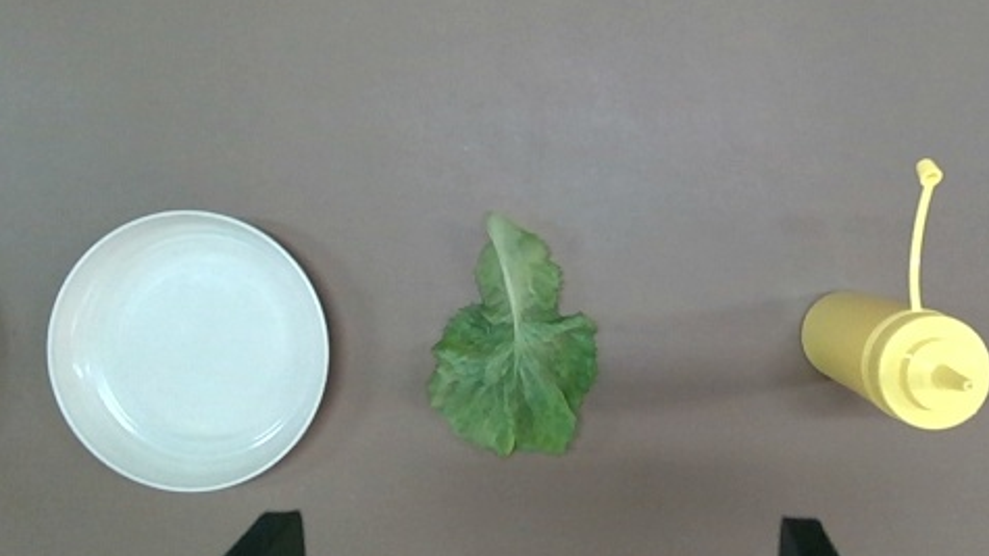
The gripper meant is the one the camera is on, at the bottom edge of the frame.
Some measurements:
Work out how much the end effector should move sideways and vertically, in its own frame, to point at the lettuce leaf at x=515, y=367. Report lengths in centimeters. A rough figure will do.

5 cm left, then 7 cm down.

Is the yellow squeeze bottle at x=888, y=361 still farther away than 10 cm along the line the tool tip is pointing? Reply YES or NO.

YES.

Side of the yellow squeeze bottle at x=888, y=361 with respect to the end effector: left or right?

Right.

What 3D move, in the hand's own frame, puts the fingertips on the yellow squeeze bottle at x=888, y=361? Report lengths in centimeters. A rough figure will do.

16 cm right, then 3 cm down, then 26 cm forward.

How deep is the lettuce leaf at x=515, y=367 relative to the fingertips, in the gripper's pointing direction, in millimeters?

396 mm.

